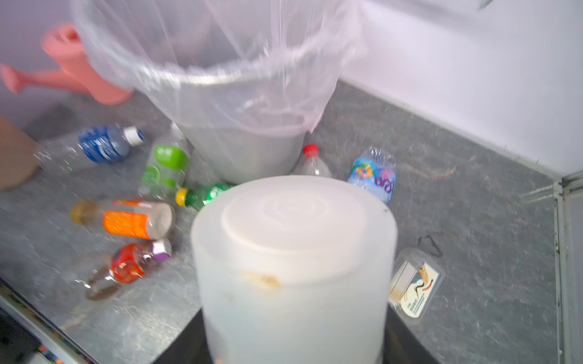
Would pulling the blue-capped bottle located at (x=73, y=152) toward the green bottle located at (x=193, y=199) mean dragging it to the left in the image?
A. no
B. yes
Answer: A
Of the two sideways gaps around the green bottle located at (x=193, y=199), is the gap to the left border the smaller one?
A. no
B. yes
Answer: B
